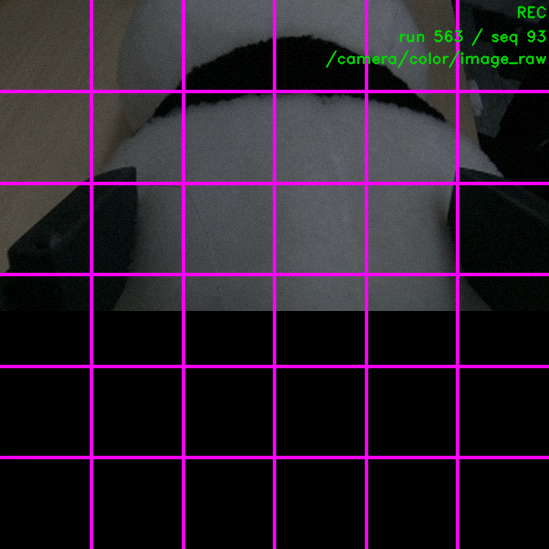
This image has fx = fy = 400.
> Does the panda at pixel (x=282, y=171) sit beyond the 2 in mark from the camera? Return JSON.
{"answer": true}
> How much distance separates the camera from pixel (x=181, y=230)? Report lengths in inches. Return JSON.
{"answer_in": 3.1}
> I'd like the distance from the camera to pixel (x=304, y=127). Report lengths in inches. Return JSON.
{"answer_in": 3.4}
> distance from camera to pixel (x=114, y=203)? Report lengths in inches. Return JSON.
{"answer_in": 3.0}
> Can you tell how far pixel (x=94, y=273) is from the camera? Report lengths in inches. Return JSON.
{"answer_in": 2.7}
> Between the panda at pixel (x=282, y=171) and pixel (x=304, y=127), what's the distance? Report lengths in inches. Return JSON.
{"answer_in": 0.5}
